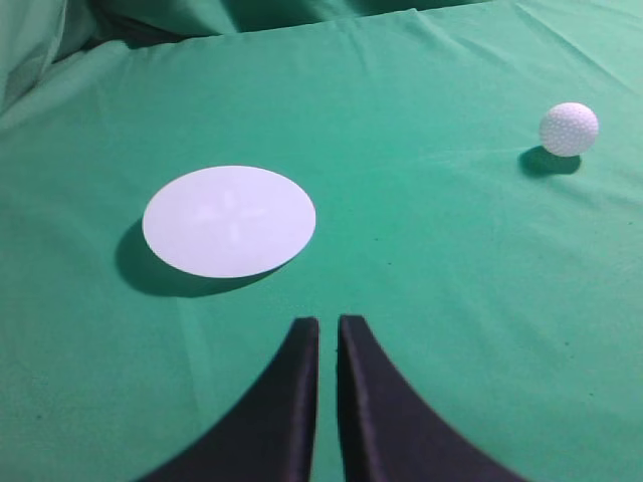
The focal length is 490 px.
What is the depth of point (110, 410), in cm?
24.7
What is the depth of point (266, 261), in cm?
31.4
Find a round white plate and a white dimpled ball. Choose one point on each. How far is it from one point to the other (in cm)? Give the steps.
Round white plate: at (228, 221), depth ~ 34.4 cm
White dimpled ball: at (570, 125), depth ~ 35.1 cm
Offset across the image ~ 24.9 cm
Depth offset = 35.1 - 34.4 = 0.7 cm
Straight-line distance = sqrt(offset across the image**2 + depth offset**2) = sqrt(24.9**2 + 0.7**2) = 24.9 cm
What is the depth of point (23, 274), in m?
0.329
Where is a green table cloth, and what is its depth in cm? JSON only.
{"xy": [489, 265], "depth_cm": 30.1}
